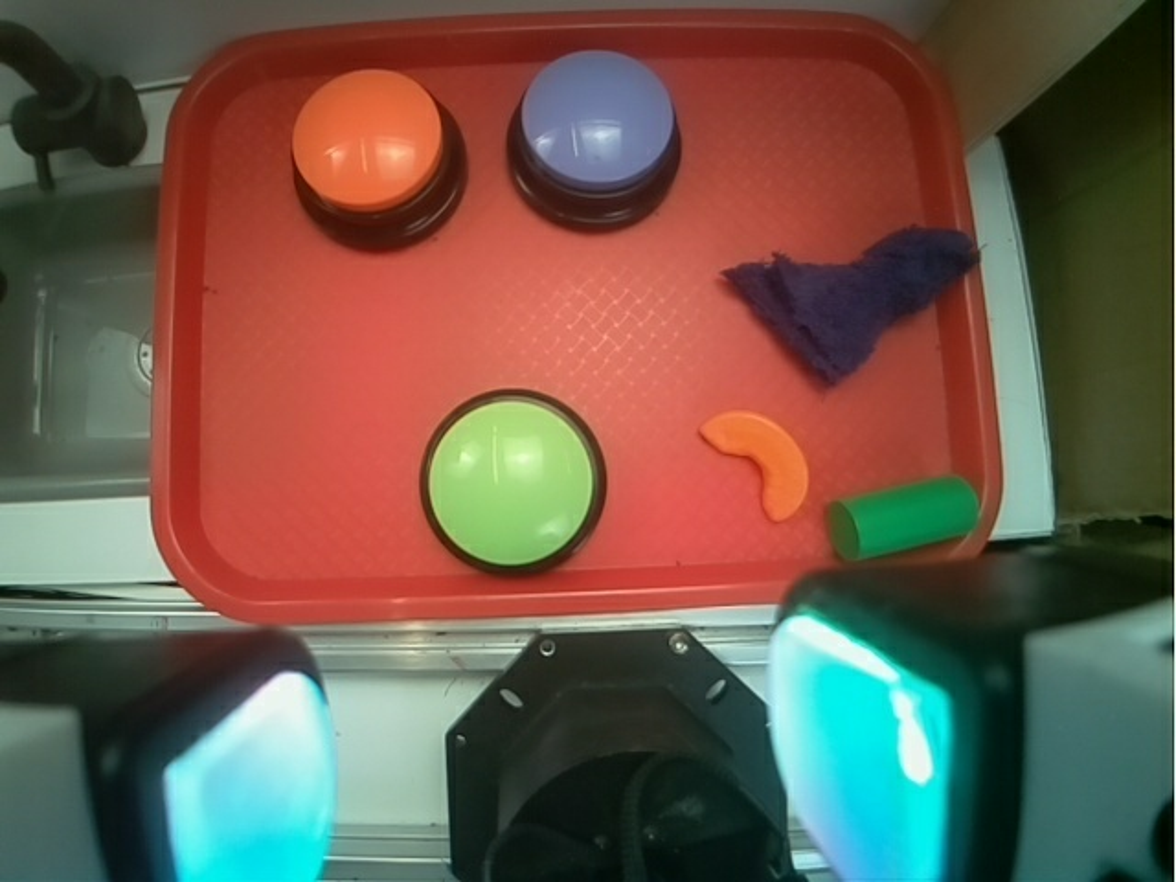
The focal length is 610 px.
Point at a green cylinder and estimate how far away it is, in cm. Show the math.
Location: (904, 515)
Opposite edges: (829, 536), (978, 500)
Span in the image = √((978 − 829)² + (536 − 500)²) = 153 px
Physical span ≈ 7.2 cm
Depth = focal length × physical span ÷ span in the image = 610 × 7.2 ÷ 153 = 28.7 cm
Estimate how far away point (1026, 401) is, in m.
0.303
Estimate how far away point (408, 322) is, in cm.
30.1
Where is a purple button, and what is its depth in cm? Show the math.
Location: (592, 135)
Opposite edges: (513, 123), (675, 123)
Span in the image = 675 − 513 = 162 px
Physical span ≈ 7.6 cm
Depth = focal length × physical span ÷ span in the image = 610 × 7.6 ÷ 162 = 28.6 cm
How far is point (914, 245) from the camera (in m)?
0.286
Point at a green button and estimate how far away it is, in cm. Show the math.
Location: (513, 480)
Opposite edges: (511, 390), (511, 574)
Span in the image = 574 − 390 = 184 px
Physical span ≈ 8.3 cm
Depth = focal length × physical span ÷ span in the image = 610 × 8.3 ÷ 184 = 27.5 cm
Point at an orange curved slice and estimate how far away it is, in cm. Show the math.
Location: (765, 460)
Opposite edges: (726, 412), (802, 504)
Span in the image = √((802 − 726)² + (504 − 412)²) = 119 px
Physical span ≈ 5.8 cm
Depth = focal length × physical span ÷ span in the image = 610 × 5.8 ÷ 119 = 29.7 cm
